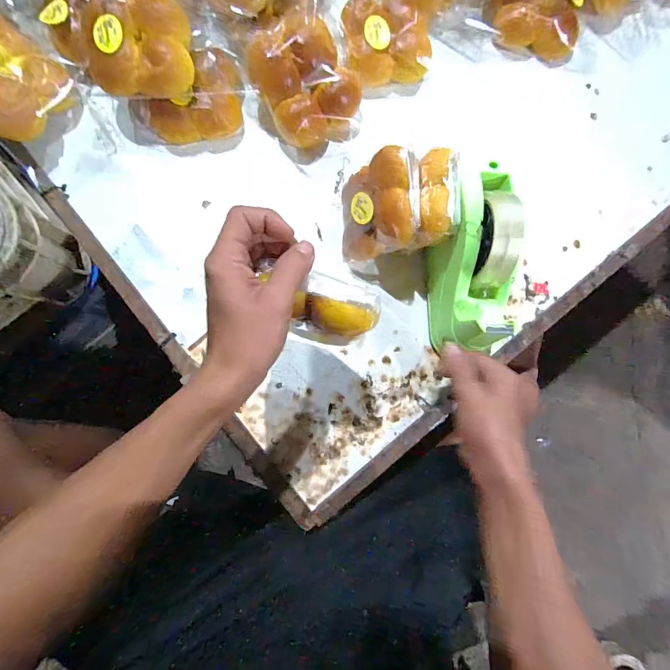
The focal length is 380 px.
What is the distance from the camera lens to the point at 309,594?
0.401 m

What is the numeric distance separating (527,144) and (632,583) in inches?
34.22

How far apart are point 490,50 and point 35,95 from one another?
539 millimetres

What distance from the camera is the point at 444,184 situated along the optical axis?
1.205ft

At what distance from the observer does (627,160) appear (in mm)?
512

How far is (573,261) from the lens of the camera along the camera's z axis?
1.587ft

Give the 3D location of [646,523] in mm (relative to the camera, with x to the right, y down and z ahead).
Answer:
(627, 381, 765)

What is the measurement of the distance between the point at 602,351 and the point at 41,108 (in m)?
0.996

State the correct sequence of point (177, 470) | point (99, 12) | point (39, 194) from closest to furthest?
point (177, 470) < point (99, 12) < point (39, 194)

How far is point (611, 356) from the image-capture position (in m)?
0.796

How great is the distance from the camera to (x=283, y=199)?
1.491ft

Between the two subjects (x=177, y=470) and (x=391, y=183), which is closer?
(x=177, y=470)

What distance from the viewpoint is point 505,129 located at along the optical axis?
504 millimetres

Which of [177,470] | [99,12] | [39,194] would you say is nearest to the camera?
[177,470]

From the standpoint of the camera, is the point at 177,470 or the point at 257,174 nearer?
the point at 177,470

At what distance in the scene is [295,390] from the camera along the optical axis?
1.449ft

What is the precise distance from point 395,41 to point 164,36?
0.832 ft

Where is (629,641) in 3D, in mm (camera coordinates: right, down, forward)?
(581, 605, 747)

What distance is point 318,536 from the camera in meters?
0.424

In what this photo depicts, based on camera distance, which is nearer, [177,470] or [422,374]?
[177,470]

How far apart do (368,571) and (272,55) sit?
1.842ft

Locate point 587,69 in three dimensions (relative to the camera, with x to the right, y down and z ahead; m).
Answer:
(0.338, -0.357, 0.512)

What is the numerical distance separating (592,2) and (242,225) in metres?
0.591
